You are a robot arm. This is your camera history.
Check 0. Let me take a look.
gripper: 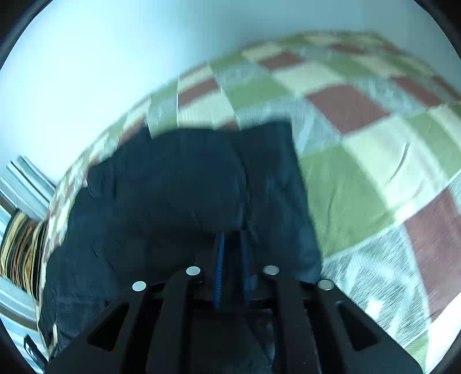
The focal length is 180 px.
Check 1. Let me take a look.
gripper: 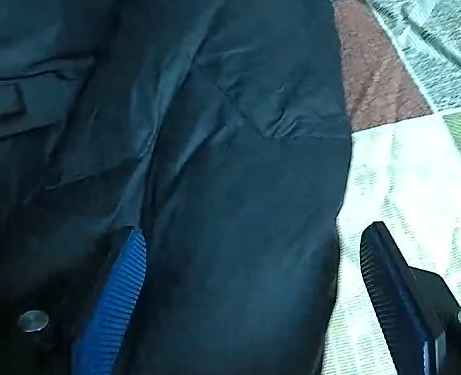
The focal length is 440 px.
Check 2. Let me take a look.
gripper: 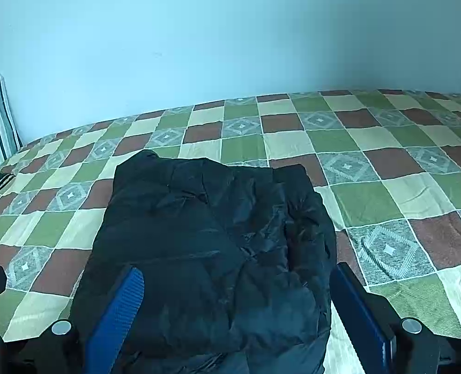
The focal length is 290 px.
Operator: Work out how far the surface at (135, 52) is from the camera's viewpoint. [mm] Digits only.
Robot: 845
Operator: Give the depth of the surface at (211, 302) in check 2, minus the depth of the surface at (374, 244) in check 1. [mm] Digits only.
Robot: 106
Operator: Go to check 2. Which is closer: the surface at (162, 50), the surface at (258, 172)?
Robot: surface at (258, 172)
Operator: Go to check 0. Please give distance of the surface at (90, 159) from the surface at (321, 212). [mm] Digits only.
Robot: 678
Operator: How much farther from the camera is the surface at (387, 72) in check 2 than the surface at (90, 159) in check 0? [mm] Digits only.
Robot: 336
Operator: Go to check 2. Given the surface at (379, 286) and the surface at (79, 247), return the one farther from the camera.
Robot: surface at (79, 247)
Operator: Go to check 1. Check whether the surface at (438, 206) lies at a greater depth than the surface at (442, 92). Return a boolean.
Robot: False
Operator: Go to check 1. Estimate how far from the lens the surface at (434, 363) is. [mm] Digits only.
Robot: 67
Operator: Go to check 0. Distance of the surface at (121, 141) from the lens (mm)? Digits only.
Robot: 386
